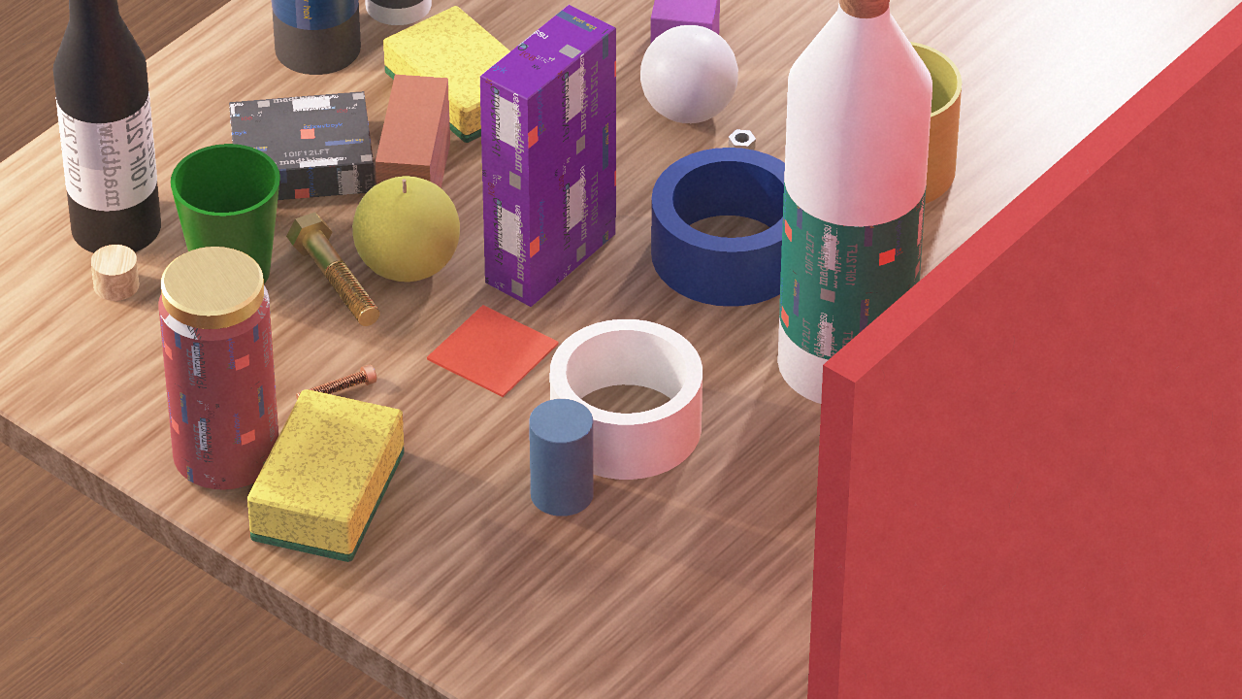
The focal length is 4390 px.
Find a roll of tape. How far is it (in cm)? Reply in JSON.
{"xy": [635, 365], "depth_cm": 280.0}
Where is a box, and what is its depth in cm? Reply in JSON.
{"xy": [549, 154], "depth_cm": 279.6}
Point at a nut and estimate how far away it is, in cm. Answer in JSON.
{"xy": [742, 140], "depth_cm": 298.4}
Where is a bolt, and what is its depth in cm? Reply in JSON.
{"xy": [347, 382], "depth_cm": 280.2}
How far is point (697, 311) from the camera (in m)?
2.863
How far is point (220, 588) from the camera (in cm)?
392.3
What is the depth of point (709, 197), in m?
2.917
